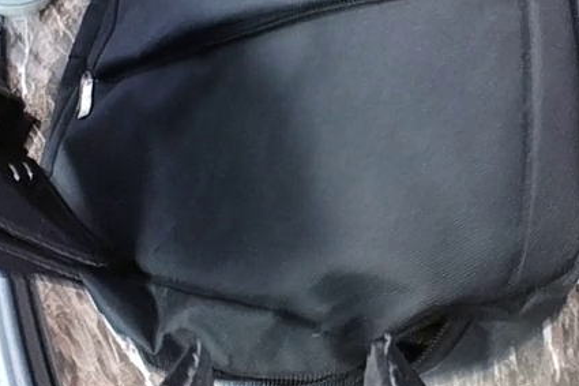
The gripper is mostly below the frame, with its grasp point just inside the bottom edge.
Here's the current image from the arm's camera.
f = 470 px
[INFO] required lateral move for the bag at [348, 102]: Right.
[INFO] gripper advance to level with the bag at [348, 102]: 0.085m.
